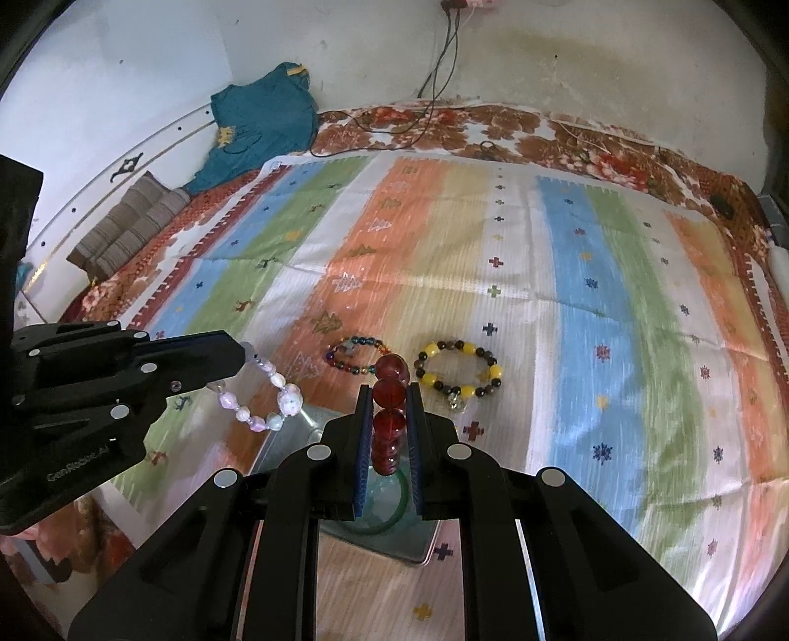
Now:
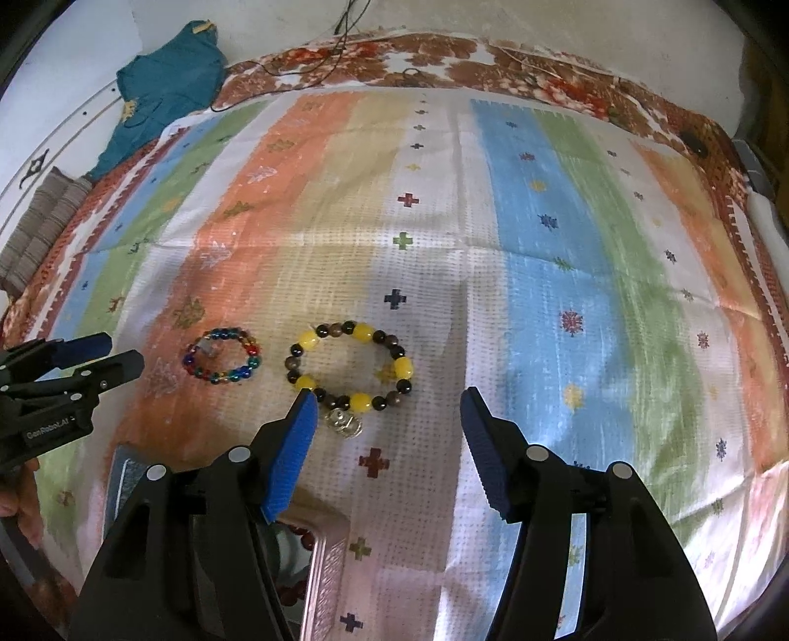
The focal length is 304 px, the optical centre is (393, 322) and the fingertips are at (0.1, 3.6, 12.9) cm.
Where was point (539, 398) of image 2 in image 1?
[579, 400]
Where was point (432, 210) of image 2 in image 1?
[512, 272]
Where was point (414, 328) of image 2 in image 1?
[502, 348]
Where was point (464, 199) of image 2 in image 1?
[534, 266]
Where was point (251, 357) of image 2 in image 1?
[386, 358]
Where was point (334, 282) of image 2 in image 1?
[447, 314]
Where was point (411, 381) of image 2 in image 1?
[500, 379]
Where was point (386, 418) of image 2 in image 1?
[483, 402]
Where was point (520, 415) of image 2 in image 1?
[566, 410]
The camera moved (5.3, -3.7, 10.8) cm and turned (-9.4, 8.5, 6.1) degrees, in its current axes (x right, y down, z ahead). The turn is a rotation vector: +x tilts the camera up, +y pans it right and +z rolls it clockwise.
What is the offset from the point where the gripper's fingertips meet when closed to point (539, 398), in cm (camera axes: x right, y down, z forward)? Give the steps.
In image 1: (579, 400)
Lens distortion: too large to triangulate
Depth ≈ 18.5 cm
Right of the camera ≈ 9.9 cm
Down from the camera ≈ 5.1 cm
From the fingertips = (right, down, depth) − fingertips = (9.9, 5.1, 18.5) − (0.1, 3.6, 12.9) = (9.8, 1.5, 5.6) cm
Between the fingers? no
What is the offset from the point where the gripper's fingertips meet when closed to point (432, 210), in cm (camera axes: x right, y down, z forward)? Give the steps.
In image 1: (512, 272)
Lens distortion: too large to triangulate
Depth ≈ 26.6 cm
Right of the camera ≈ 3.6 cm
Down from the camera ≈ -10.4 cm
From the fingertips = (right, down, depth) − fingertips = (3.6, -10.4, 26.6) − (0.1, 3.6, 12.9) = (3.5, -14.0, 13.7) cm
Between the fingers? no
